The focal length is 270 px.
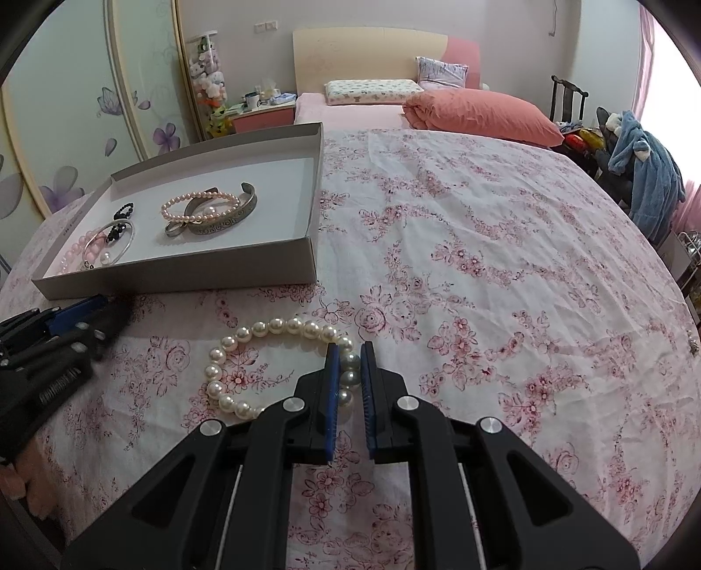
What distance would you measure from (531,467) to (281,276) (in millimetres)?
142

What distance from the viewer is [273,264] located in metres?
0.141

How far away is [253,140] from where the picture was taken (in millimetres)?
268

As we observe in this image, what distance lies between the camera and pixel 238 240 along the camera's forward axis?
0.186 meters

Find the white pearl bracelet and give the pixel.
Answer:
(246, 338)

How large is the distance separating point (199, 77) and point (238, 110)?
459 mm

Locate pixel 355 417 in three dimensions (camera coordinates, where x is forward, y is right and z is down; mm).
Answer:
(110, 2, 59)

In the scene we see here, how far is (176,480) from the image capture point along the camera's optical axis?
43 mm

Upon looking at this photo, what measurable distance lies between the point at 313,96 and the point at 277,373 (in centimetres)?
203.5

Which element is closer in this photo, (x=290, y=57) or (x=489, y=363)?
(x=489, y=363)

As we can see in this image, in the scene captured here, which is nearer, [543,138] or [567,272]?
[567,272]

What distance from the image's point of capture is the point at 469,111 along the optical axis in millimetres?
856

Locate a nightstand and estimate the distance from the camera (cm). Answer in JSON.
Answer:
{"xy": [263, 119], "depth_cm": 156.0}

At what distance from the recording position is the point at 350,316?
0.473 ft

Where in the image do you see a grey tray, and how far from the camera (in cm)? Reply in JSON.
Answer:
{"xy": [184, 276], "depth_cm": 14.2}

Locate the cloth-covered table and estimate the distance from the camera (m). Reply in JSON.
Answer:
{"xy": [482, 263], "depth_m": 0.166}

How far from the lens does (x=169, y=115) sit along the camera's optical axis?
130.1 centimetres

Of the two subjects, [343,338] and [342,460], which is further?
[343,338]

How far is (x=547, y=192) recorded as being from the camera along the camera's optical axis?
0.236 m

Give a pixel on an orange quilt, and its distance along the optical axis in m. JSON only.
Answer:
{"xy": [478, 114], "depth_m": 0.854}

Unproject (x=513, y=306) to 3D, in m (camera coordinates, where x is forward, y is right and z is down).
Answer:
(0.143, 0.099, 0.013)

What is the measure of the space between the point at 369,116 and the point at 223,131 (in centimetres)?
118.1
